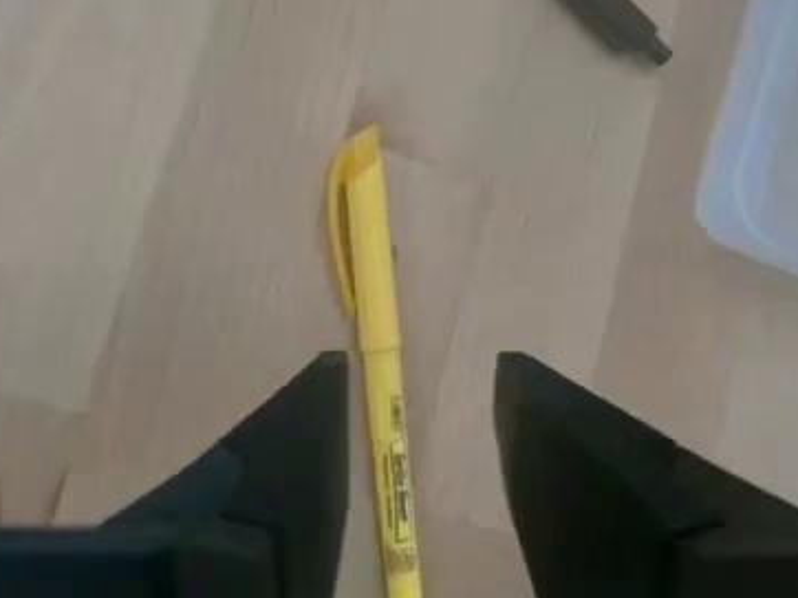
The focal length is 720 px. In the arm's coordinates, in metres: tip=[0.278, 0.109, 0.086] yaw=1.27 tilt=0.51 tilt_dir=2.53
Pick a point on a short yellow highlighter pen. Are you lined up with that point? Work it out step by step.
Short yellow highlighter pen: at (373, 393)
Spot straight below the gripper: (334, 377)
Gap right in the image ≈ 0.011 m
Gap up in the image ≈ -0.004 m
Image right, in the arm's axes = (cos(yaw), sin(yaw)) = (cos(1.27), sin(1.27)) = (0.296, 0.955)
Image up, in the arm's axes = (-sin(yaw), cos(yaw)) = (-0.955, 0.296)
Move = gap right × image right + gap up × image up = 0.011 × (0.296, 0.955) + (-0.004) × (-0.955, 0.296) = (0.007, 0.009) m
Goal = tip + move = (0.278, 0.109) + (0.007, 0.009) = (0.285, 0.118) m
Distance to move = √(0.007² + 0.009²) = 0.011 m
Lined up (within 0.02 m)? 0.011 < 0.02, so yes
